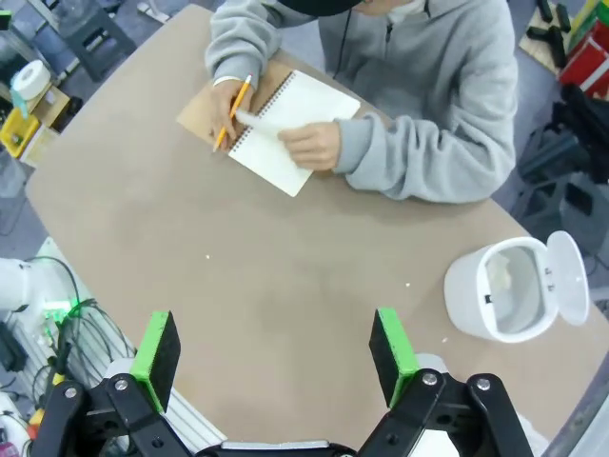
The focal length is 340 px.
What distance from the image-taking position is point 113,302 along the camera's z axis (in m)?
0.553

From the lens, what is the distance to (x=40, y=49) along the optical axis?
1.745m

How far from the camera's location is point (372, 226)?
21.47 inches

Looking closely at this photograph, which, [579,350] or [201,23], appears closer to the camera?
[579,350]

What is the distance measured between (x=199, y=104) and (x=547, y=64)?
207.9cm

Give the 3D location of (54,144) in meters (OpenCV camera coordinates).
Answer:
(-0.571, -0.210, 0.626)

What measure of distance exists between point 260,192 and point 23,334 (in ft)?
2.621

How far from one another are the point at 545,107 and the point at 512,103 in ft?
5.095

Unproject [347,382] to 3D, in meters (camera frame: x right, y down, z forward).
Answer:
(0.067, 0.228, 0.505)

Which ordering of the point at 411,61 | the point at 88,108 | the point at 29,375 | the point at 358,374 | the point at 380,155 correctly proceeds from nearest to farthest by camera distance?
the point at 380,155 < the point at 358,374 < the point at 411,61 < the point at 88,108 < the point at 29,375

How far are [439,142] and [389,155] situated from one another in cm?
8.2

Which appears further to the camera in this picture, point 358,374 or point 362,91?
point 362,91

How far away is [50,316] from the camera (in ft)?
2.102

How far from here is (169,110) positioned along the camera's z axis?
2.010ft

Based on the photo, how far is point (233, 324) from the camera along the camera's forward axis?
21.01 inches

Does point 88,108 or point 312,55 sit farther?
point 312,55

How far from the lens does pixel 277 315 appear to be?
0.532 meters

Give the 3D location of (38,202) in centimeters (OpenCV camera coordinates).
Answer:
(-58.8, -7.5, 60.2)

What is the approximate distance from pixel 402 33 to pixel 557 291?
47.0 cm

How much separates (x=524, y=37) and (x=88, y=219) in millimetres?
2383

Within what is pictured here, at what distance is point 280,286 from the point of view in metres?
0.539

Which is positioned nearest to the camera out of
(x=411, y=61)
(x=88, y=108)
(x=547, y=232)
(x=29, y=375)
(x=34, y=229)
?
(x=411, y=61)

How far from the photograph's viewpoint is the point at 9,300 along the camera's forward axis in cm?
51.1
